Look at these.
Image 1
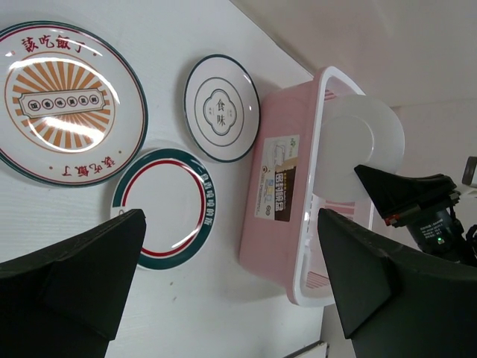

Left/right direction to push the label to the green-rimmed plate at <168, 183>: left.
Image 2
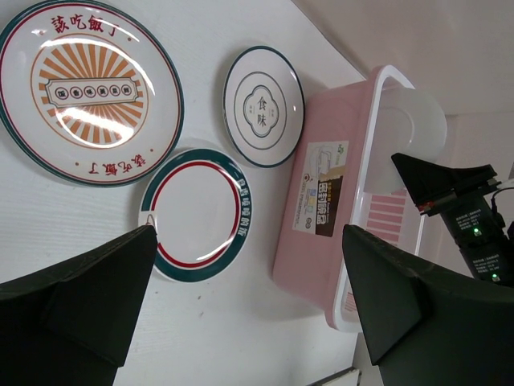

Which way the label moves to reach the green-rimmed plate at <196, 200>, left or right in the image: left.
